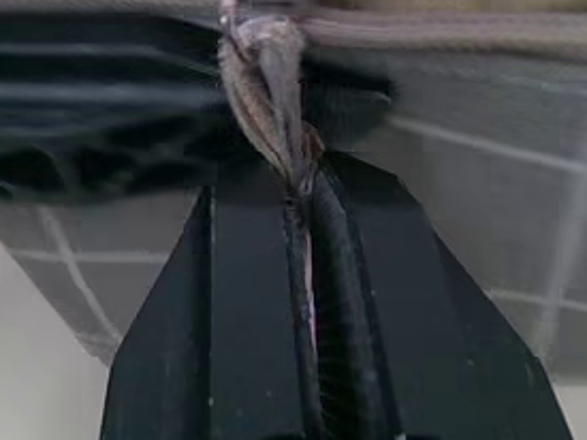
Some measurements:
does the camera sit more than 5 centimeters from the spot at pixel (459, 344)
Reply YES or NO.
YES.
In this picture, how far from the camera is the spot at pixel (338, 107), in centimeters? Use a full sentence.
The spot at pixel (338, 107) lies at roughly 9.0 centimeters from the camera.
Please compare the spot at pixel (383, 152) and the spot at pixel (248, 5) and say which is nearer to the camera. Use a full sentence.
Comparing how far the spot at pixel (383, 152) and the spot at pixel (248, 5) are from the camera, the nearer is the spot at pixel (248, 5).
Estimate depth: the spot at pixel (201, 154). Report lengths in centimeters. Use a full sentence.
The spot at pixel (201, 154) lies at roughly 9.4 centimeters from the camera.
